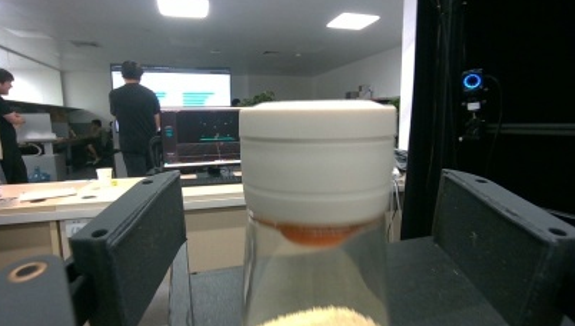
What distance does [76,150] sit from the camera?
5.696 meters

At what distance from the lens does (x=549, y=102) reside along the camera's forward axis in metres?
0.933

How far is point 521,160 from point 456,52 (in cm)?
42.6

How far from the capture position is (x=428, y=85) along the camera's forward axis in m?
1.157

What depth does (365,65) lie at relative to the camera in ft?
17.550

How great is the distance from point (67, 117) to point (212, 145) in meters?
5.833

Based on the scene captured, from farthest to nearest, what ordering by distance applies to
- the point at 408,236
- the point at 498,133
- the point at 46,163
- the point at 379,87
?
the point at 379,87
the point at 46,163
the point at 408,236
the point at 498,133

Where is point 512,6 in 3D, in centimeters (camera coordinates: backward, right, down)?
(-99.1, 71.8, -50.0)

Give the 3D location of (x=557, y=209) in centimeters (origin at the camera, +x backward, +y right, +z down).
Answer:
(-92.3, 79.8, 13.8)

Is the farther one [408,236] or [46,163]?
[46,163]

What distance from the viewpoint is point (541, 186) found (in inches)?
37.83

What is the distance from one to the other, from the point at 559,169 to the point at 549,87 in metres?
0.244

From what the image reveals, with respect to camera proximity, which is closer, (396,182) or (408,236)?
(408,236)

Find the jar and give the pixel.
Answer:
(318, 155)

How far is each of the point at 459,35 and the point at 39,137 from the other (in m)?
5.285

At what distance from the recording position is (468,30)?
3.634 ft

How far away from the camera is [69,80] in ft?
19.147

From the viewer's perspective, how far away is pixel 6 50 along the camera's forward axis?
470.3cm
